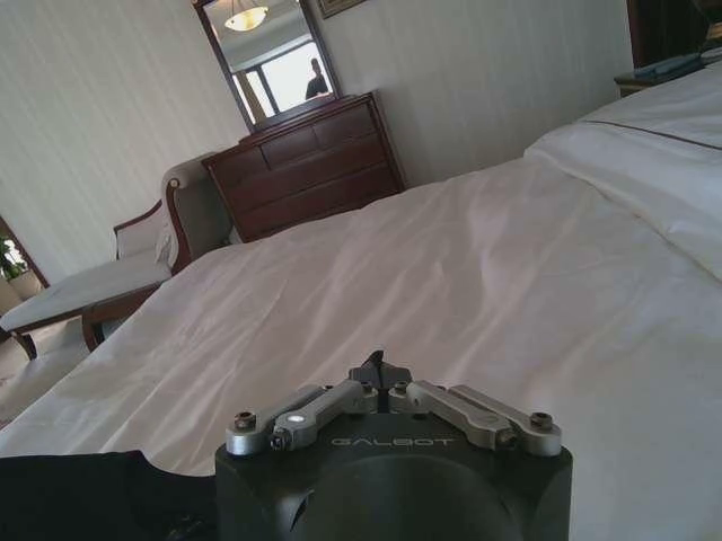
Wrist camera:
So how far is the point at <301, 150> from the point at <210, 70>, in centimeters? Roughly 98.5 cm in a straight line.
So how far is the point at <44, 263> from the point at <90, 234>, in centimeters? Roughly 58.6 cm in a straight line.
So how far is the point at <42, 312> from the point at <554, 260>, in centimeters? Roughly 356.7 cm in a straight line.
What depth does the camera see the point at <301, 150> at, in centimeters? Close to 271.7 cm.
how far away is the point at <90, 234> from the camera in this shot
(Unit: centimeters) Looks like 366.9 cm.
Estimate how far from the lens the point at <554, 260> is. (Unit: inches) It's 22.9 in away.
